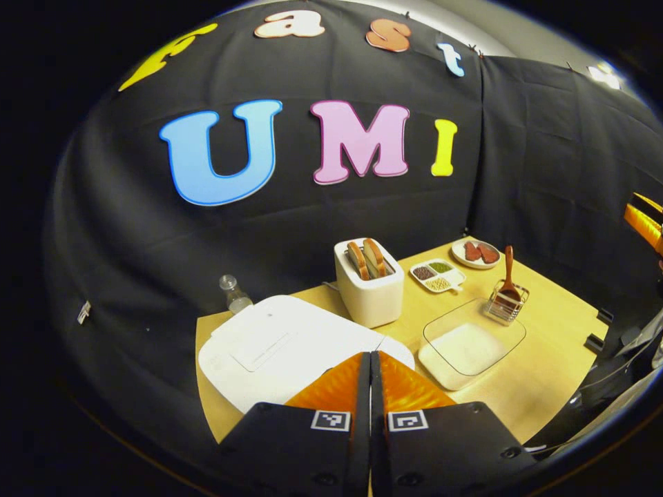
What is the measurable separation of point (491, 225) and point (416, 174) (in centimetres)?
58.6

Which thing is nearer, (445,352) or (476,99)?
(445,352)

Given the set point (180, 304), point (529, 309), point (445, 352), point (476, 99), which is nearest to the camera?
point (445, 352)

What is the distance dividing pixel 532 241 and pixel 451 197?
1.964 feet

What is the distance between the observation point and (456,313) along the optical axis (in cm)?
41.8

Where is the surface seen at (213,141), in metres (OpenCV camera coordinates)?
(-0.313, -0.302, 0.443)

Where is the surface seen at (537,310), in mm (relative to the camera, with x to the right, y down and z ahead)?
(608, 214, 421)

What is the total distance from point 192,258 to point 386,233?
0.660 m

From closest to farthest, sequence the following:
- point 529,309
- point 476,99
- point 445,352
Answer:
point 445,352
point 529,309
point 476,99

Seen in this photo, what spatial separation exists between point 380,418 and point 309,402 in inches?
1.32

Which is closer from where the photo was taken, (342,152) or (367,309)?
(367,309)

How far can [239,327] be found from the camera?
312mm

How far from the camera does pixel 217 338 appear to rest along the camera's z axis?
11.20 inches

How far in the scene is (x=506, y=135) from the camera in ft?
2.222

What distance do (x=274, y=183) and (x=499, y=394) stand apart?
795mm

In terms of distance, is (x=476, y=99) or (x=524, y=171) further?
(x=524, y=171)

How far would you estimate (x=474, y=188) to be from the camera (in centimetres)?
90.5

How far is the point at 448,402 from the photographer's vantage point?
66 mm

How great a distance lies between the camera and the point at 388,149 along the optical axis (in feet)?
2.095

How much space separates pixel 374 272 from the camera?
47.5 centimetres

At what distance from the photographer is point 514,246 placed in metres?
0.905

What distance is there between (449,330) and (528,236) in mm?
937

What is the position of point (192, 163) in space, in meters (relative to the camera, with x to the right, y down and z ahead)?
(-0.365, -0.241, 0.446)
